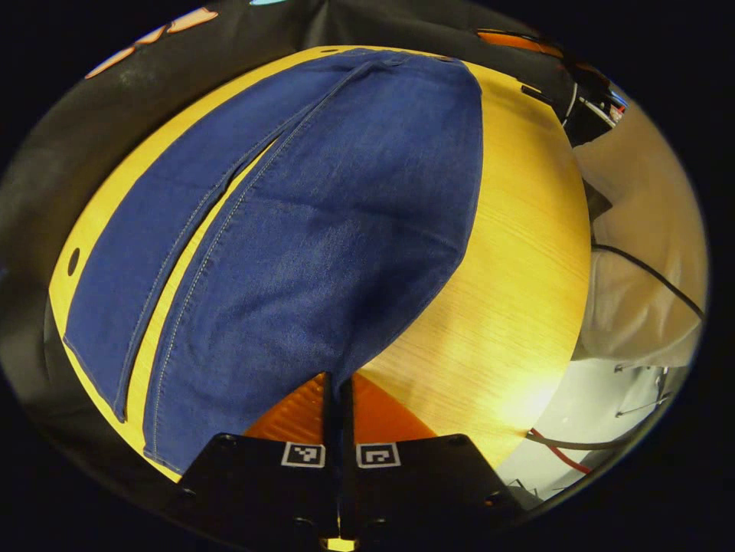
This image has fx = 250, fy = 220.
1. Does this frame include the tabletop? Reply YES or NO.
YES
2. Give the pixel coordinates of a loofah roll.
Not found
